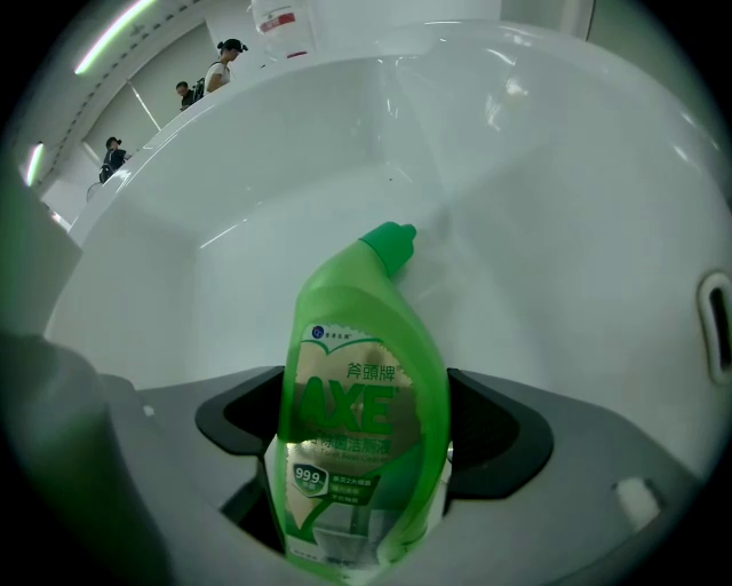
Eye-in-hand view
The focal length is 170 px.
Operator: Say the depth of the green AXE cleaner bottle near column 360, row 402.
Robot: The camera is 6.6cm from the green AXE cleaner bottle near column 360, row 402.
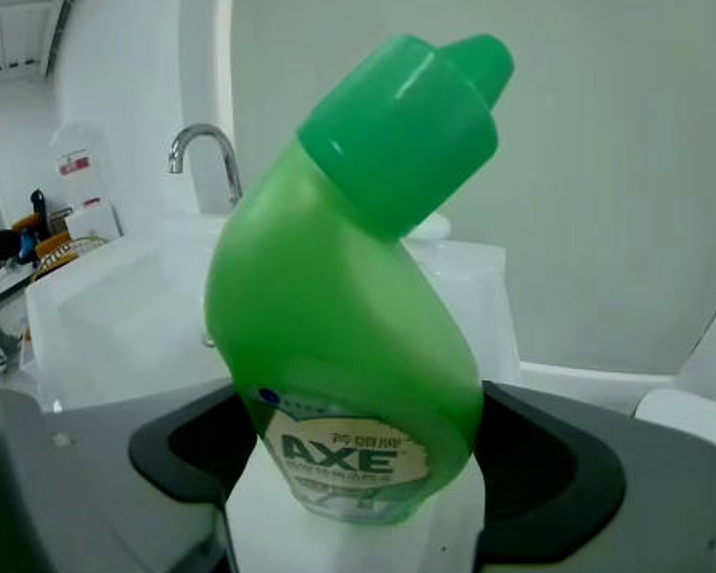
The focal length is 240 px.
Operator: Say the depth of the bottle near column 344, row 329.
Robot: The camera is 6.1cm from the bottle near column 344, row 329.
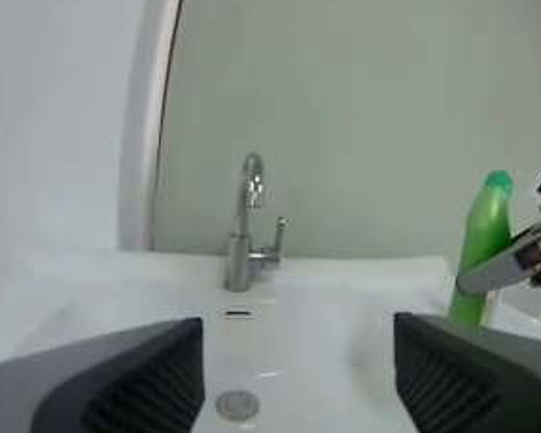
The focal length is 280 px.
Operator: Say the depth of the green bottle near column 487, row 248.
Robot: The camera is 23.8cm from the green bottle near column 487, row 248.
